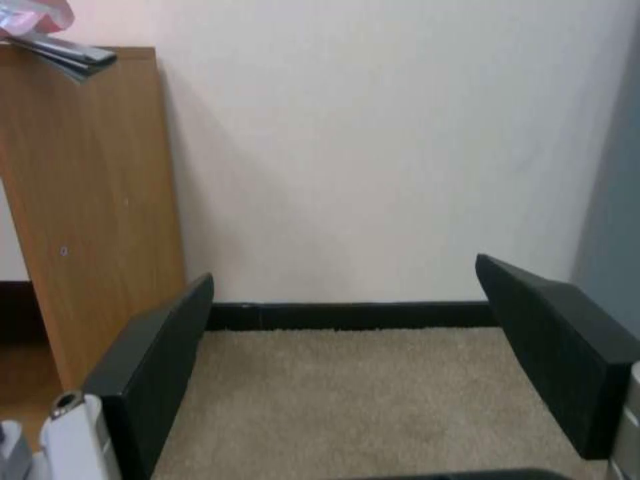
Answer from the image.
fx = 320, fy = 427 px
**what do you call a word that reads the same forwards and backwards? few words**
A palindrome

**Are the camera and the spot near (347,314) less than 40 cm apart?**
No

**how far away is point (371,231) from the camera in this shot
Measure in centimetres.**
Looks like 69.0 cm.

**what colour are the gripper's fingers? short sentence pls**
The gripper's fingers are black.

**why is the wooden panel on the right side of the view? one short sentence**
The wooden panel is on the left side, not the right.

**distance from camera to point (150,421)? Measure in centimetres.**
8.8 cm or so.

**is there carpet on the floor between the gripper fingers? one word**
Yes

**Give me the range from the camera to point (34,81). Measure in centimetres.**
The depth is 30.9 cm.

